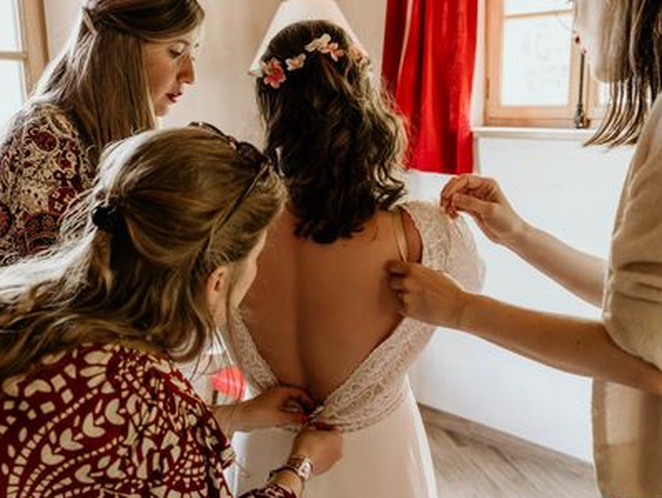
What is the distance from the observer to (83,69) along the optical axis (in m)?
1.50

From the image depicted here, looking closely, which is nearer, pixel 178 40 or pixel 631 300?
pixel 631 300

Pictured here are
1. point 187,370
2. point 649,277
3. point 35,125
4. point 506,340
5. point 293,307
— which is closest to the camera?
point 649,277

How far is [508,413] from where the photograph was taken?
10.1 feet

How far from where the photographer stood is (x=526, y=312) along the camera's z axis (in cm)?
101

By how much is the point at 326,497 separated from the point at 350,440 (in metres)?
0.10

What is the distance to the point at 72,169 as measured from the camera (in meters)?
1.45

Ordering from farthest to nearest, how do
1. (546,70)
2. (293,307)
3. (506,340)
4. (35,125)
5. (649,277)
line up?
1. (546,70)
2. (35,125)
3. (293,307)
4. (506,340)
5. (649,277)

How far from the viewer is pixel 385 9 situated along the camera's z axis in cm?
321

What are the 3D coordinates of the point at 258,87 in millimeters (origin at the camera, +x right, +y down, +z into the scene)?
(-113, -250, 1205)

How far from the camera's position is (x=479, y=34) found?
3.03 metres

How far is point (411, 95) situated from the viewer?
300 cm

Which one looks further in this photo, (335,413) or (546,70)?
(546,70)

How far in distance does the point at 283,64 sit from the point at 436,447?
228cm

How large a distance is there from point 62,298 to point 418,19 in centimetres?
234

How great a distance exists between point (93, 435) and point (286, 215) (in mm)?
485

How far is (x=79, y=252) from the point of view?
90 cm

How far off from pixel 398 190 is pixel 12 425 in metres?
0.68

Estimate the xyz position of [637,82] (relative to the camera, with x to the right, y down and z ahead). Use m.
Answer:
(0.40, -0.21, 1.02)

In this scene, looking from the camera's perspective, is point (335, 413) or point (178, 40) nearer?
point (335, 413)

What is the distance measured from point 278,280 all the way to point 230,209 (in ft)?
1.00

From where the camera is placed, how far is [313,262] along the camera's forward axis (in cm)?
117

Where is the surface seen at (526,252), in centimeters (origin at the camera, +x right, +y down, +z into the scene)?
(35, 1, 141)
